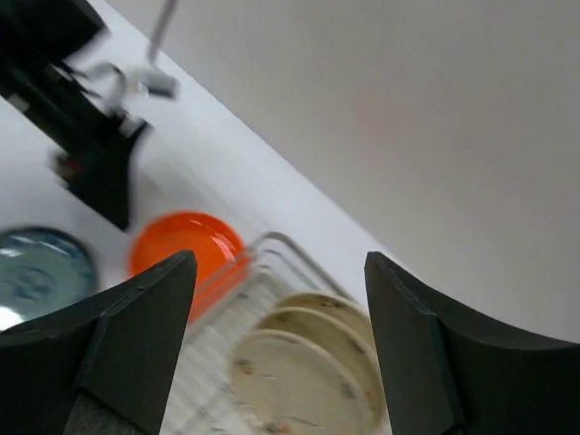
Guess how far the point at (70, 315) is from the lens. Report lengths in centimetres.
approximately 8.6 centimetres
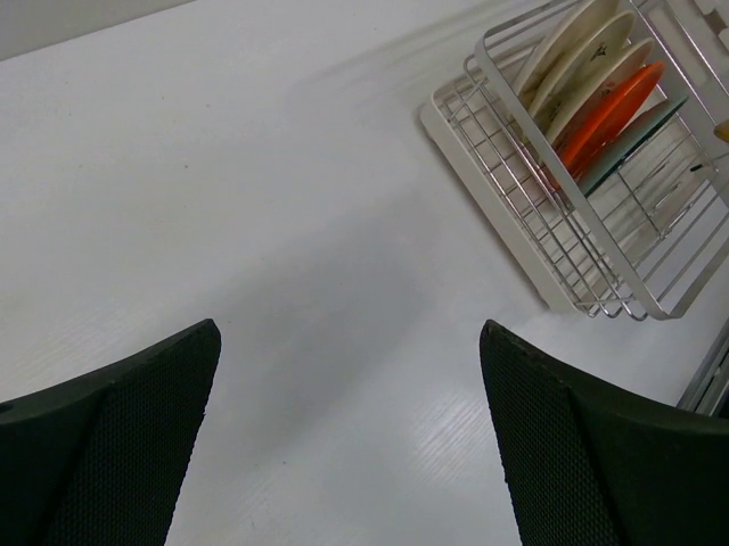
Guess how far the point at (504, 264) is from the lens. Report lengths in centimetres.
approximately 51.0 centimetres
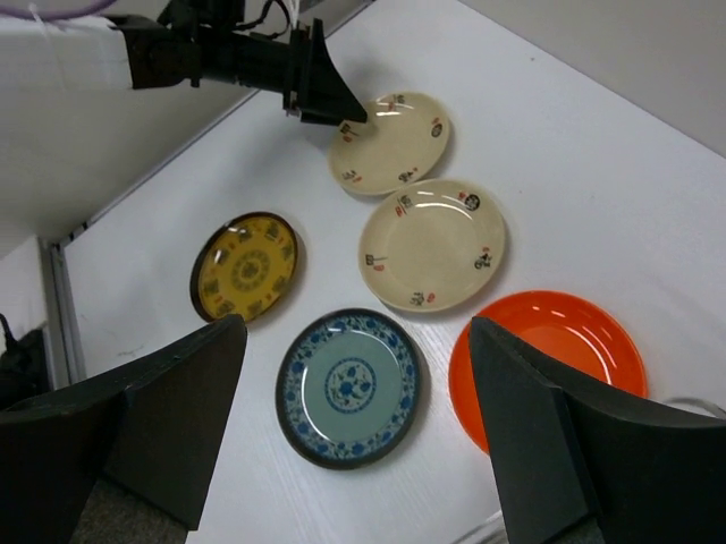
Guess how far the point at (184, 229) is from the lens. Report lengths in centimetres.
approximately 61.8 centimetres
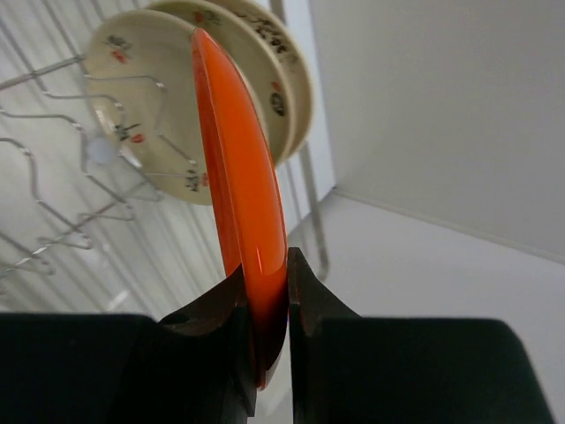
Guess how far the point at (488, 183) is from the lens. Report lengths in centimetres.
approximately 48.7 centimetres
